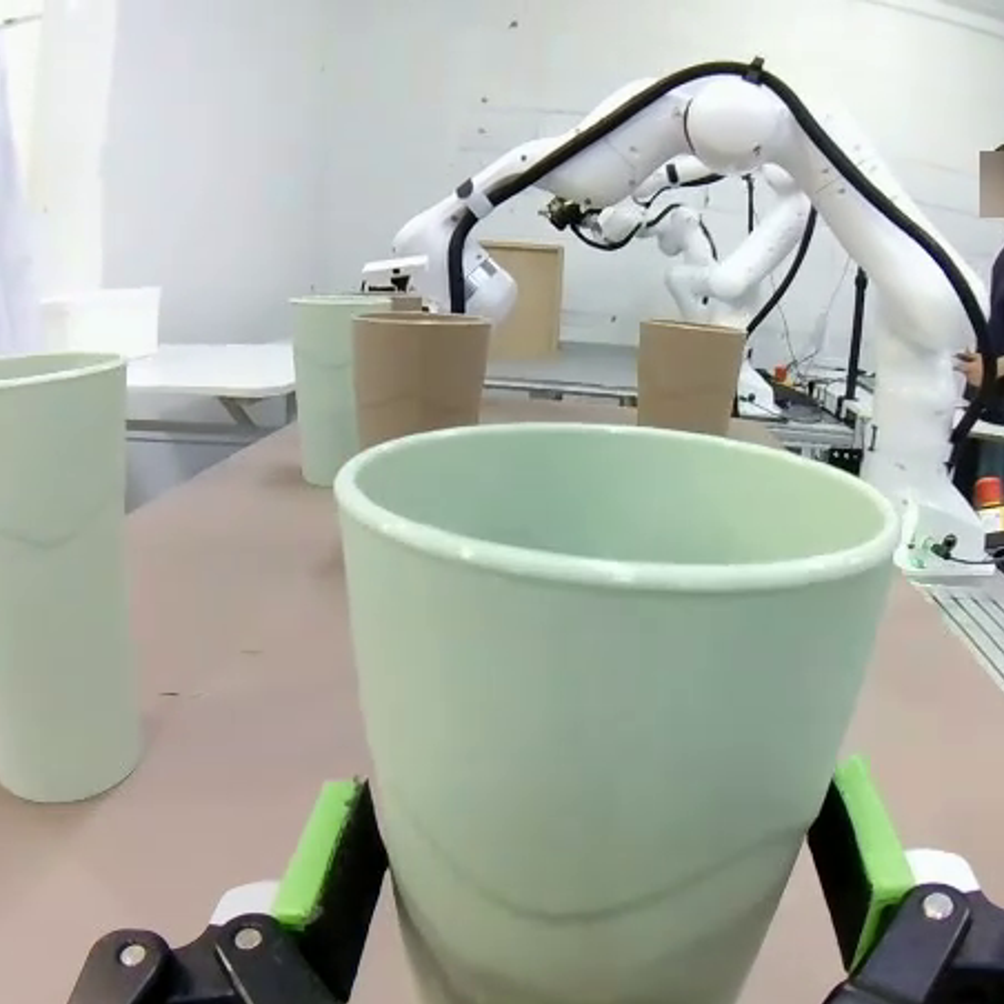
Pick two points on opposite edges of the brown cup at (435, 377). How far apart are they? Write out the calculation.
Physical size ≈ 7.7 cm
Opposite edges: (355, 380), (484, 376)
Size in pixels = √((484 − 355)² + (380 − 376)²) = 129 px
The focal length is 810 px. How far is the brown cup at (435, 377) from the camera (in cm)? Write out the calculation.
Depth = focal length × physical size / size in pixels = 810 × 7.7 / 129 = 48.3 cm
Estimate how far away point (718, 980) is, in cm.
10.4
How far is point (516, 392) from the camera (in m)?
2.027
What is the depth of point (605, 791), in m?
0.082
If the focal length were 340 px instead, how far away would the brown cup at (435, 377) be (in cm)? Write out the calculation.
Depth = focal length × physical size / size in pixels = 340 × 7.7 / 129 = 20.3 cm
